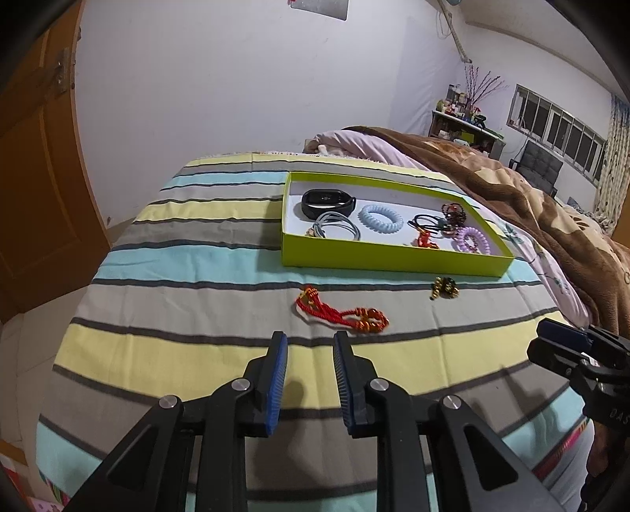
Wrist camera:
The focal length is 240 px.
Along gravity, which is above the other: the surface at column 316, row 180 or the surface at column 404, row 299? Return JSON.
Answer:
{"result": "surface at column 316, row 180"}
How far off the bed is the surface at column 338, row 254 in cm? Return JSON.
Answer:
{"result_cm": 1.7}
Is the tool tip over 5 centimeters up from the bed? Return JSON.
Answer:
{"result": false}
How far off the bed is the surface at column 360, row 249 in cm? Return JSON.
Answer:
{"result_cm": 2.5}
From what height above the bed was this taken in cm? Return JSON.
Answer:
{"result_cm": 14.9}
